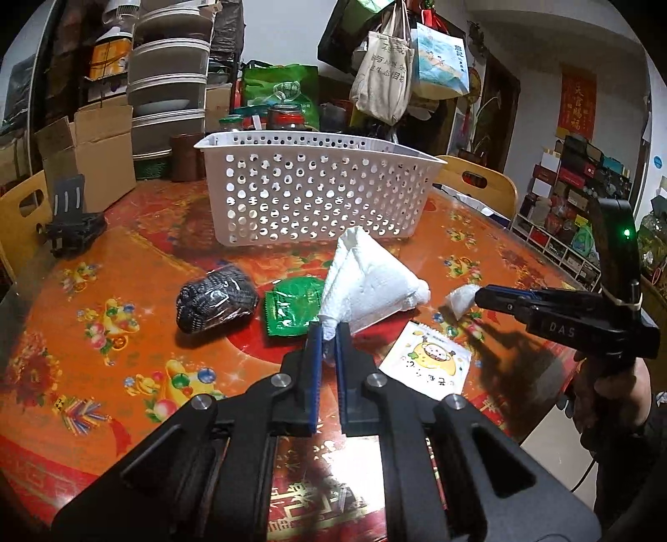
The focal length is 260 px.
Farther one, the point at <186, 380> or the point at <353, 448>? the point at <186, 380>
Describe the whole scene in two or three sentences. A black two-fingered gripper reaches over a table with a glossy orange-red floral covering, where crumpled white material, a small green packet, a dark wrapped bundle and a card with a cartoon on it lie in front of a perforated plastic basket. On the right, a hand holds another black gripper device that has a bit of white material at its tips. Behind the table are stacked containers, a cardboard box, hanging bags, wooden chairs and a cluttered room.
distance camera the white cloth located at <367, 288>
[mm] 141 mm
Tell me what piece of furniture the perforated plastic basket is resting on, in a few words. On the table.
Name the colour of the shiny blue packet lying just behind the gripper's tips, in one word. Green
Measure the straight-line distance from the point at <286, 390> to the white cloth located at <367, 288>. [mm] 82 mm
How far is the point at <501, 164> from me, looking through this camera? [mm] 2555 mm
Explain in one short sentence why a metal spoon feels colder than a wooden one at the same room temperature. Metal conducts heat away from your hand faster than wood does.
